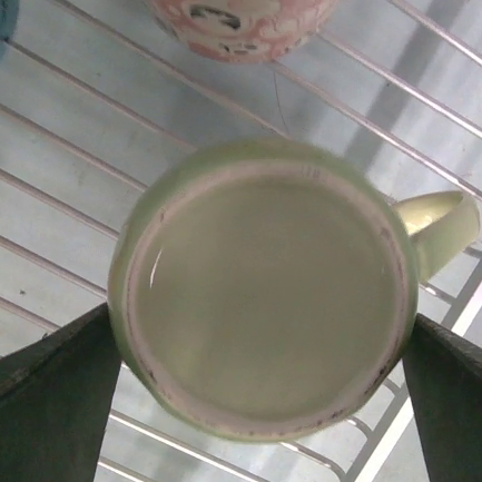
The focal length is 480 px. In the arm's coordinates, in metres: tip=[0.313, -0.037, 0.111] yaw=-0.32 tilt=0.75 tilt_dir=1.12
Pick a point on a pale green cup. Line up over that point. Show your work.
Pale green cup: at (272, 264)
Going straight down, the gripper lands at: (264, 325)
Error right in the image ≈ 0.000 m
Error up in the image ≈ 0.023 m
Image right, in the arm's axes = (cos(yaw), sin(yaw)) = (cos(-0.32), sin(-0.32)) = (0.949, -0.315)
Image up, in the arm's axes = (-sin(yaw), cos(yaw)) = (0.315, 0.949)
Move = error right × image right + error up × image up = 0.000 × (0.949, -0.315) + 0.023 × (0.315, 0.949) = (0.007, 0.022) m
Target = tip + move = (0.313, -0.037) + (0.007, 0.022) = (0.320, -0.015) m
Distance to move = √(0.007² + 0.022²) = 0.023 m
Lined up already (within 0.02 m)? 0.023 ≥ 0.02, so no
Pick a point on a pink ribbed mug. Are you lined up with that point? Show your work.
Pink ribbed mug: at (233, 30)
Going straight down, the gripper lands at: (264, 325)
Error right in the image ≈ -0.007 m
Error up in the image ≈ 0.094 m
Image right, in the arm's axes = (cos(yaw), sin(yaw)) = (cos(-0.32), sin(-0.32)) = (0.949, -0.315)
Image up, in the arm's axes = (-sin(yaw), cos(yaw)) = (0.315, 0.949)
Move = error right × image right + error up × image up = -0.007 × (0.949, -0.315) + 0.094 × (0.315, 0.949) = (0.023, 0.091) m
Target = tip + move = (0.313, -0.037) + (0.023, 0.091) = (0.336, 0.054) m
Distance to move = √(0.023² + 0.091²) = 0.094 m
Lined up (within 0.02 m)? 0.094 ≥ 0.02, so no
